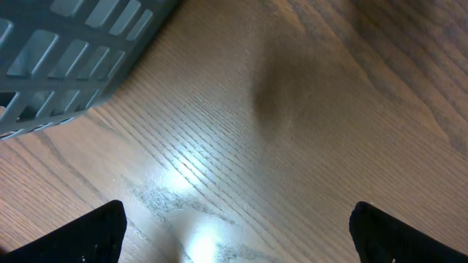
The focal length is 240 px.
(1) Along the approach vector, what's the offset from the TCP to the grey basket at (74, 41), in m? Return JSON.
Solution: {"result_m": 0.066}
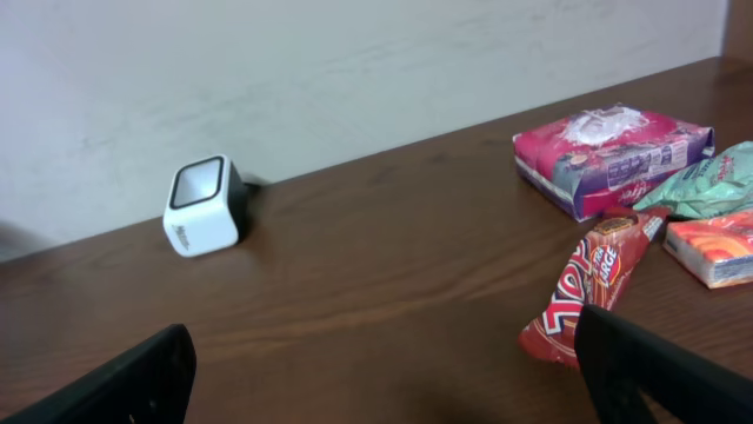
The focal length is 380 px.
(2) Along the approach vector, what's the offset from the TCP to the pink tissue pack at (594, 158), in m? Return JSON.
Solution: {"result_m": 0.255}
